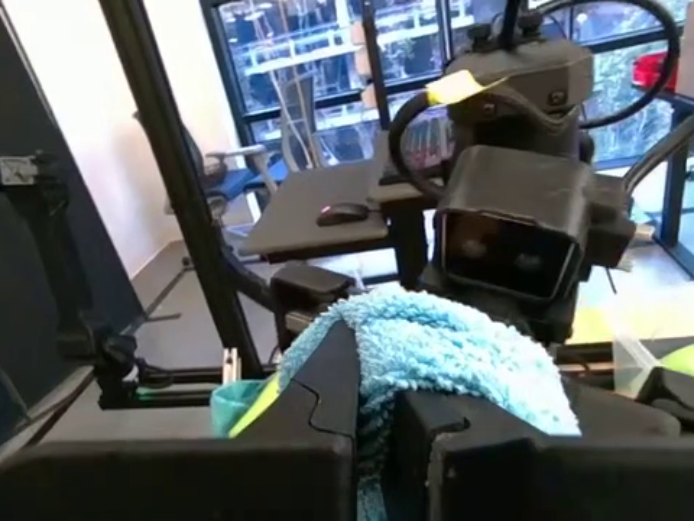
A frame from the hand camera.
(1) Could you estimate how far pixel [81, 392] is from the camera? [feet]
Solution: 7.5 feet
(2) Could you estimate how far pixel [645, 255] is from the camera? [feet]
Solution: 8.0 feet
(3) Could you estimate how far pixel [46, 133] is from the camera? [feet]
Solution: 7.3 feet
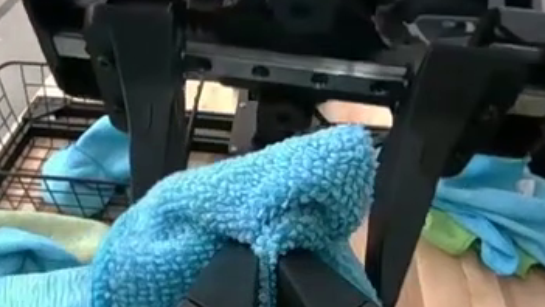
(4) Could you estimate how far pixel [399, 86] is from the camera? [feet]
Solution: 0.6 feet
(5) Could you estimate how far pixel [216, 239] is from the camera? [feet]
Solution: 0.3 feet
(6) Could you estimate how far pixel [233, 140] is from the camera? [feet]
Solution: 2.4 feet
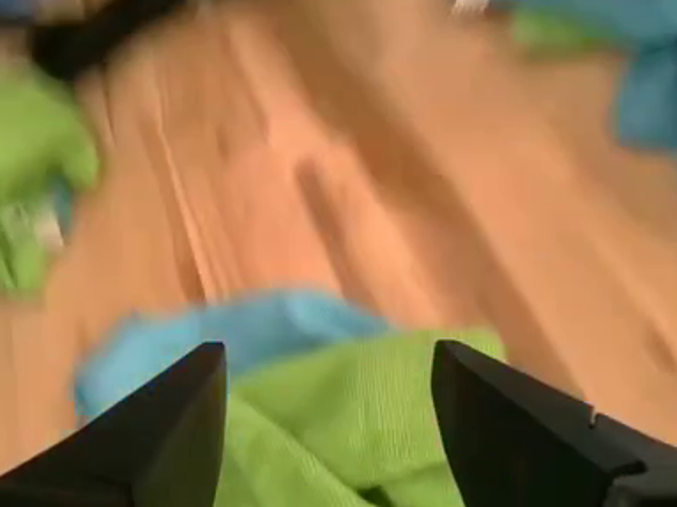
(7) Could you estimate how far pixel [354, 52] is from the camera? [feet]
Solution: 1.4 feet
(8) Could you estimate how far pixel [382, 371] is from the camera? [feet]
Solution: 0.9 feet
(9) Could you estimate how far pixel [649, 170] is from the camera? [feet]
Solution: 1.0 feet
